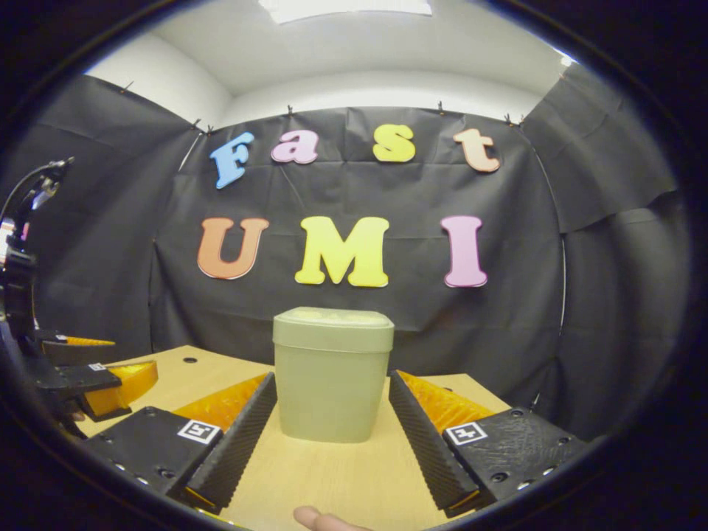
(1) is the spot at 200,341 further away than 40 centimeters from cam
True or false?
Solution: true
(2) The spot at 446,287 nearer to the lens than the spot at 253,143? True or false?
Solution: true
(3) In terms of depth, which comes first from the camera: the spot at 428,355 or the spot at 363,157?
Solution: the spot at 428,355
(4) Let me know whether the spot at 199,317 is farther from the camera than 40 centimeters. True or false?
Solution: true
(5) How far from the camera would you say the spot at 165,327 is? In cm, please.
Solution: about 80.7 centimeters
